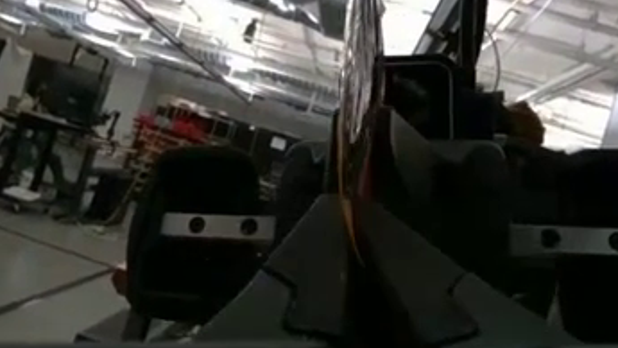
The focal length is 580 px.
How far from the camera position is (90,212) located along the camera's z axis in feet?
17.630

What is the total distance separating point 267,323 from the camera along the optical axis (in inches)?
2.45

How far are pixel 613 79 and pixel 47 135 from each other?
498.4cm

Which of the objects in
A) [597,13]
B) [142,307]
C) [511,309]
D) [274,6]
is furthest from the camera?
[274,6]

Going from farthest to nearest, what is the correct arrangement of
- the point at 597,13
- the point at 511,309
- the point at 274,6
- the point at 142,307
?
the point at 274,6 > the point at 597,13 > the point at 142,307 > the point at 511,309

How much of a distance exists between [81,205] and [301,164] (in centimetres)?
555.8

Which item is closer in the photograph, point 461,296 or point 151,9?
point 461,296

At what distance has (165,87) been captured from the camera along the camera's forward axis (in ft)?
18.267

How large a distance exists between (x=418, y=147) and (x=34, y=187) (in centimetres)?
575.7

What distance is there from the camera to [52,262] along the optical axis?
408.0 cm

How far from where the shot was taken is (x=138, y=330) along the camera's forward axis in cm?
161.3

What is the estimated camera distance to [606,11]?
12.994 ft

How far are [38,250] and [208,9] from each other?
267.7cm

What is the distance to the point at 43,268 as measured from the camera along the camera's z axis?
3909 mm

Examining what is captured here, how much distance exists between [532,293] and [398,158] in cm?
10.1

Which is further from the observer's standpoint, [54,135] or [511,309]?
[54,135]

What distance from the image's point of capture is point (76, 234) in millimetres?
4827

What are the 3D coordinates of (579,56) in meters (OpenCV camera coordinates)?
(2.151, -0.935, 4.559)

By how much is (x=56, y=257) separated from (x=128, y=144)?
5.149ft

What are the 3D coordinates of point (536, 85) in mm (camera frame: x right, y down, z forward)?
(1947, -762, 4935)

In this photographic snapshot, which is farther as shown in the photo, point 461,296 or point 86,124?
point 86,124

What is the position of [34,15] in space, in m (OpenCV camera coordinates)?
(-2.595, -1.498, 5.322)

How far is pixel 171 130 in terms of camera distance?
5.502m
